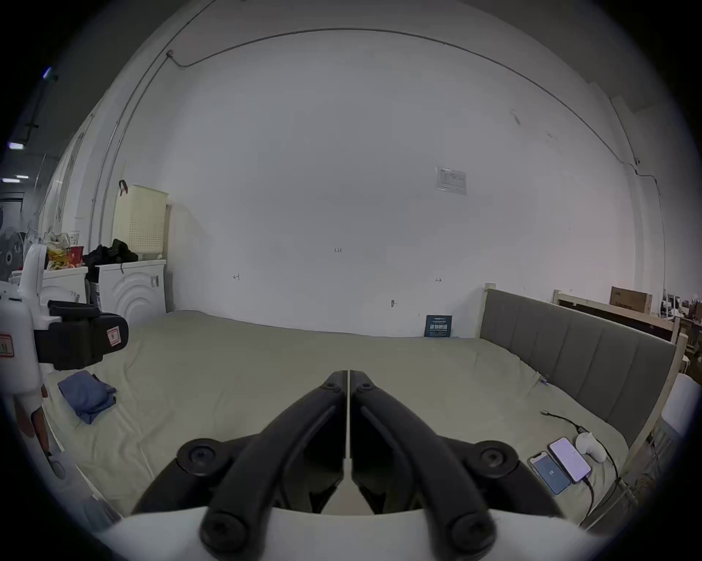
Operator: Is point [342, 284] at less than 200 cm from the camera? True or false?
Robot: true
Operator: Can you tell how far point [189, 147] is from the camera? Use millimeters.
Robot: 1108 mm
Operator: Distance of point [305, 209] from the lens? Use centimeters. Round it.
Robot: 115 cm
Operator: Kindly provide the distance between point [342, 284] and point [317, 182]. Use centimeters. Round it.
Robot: 62 cm
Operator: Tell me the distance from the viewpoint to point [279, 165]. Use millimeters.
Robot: 1123 mm
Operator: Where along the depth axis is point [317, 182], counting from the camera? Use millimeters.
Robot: 1131 mm
